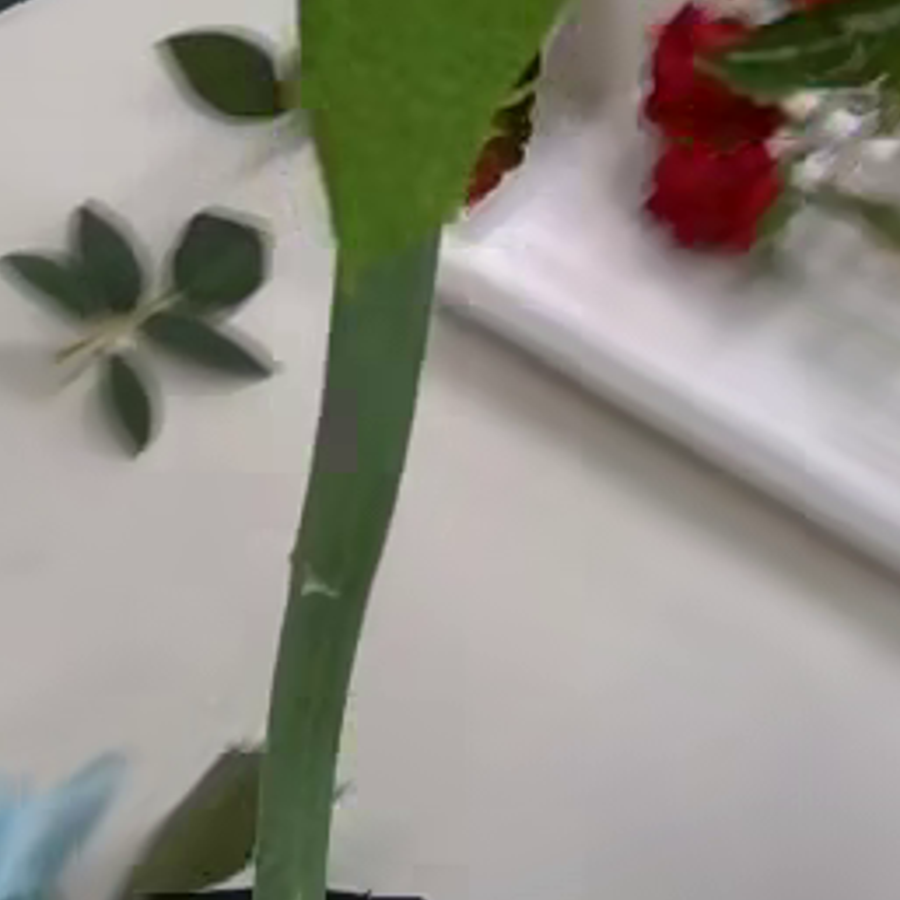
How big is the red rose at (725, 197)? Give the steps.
Physical span ≈ 6.5 cm
Opposite edges: (646, 197), (779, 197)
Apparent span = 779 - 646 = 133 px
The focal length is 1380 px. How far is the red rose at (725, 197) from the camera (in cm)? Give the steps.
Depth = focal length · physical span / apparent span = 1380 · 6.5 / 133 = 67.4 cm
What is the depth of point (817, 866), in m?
0.480
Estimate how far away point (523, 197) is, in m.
0.710
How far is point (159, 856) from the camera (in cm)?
32.2
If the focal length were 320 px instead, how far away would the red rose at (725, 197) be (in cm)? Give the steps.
Depth = focal length · physical span / apparent span = 320 · 6.5 / 133 = 15.6 cm
